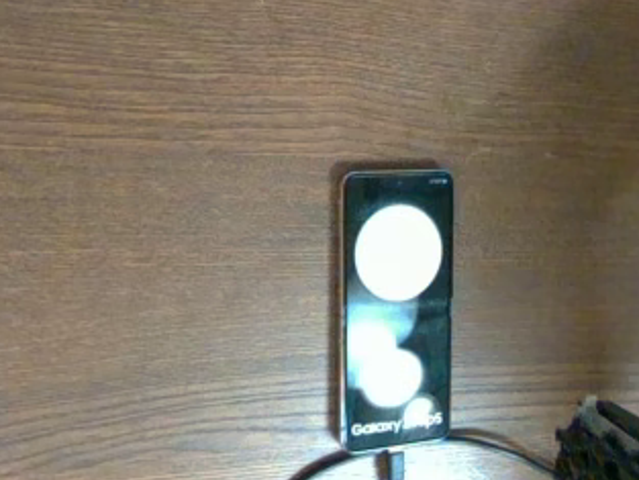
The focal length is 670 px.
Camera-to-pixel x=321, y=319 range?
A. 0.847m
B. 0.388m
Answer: B
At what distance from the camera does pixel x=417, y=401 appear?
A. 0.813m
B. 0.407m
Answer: B
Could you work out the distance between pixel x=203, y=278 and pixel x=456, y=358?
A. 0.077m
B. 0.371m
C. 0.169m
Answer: C
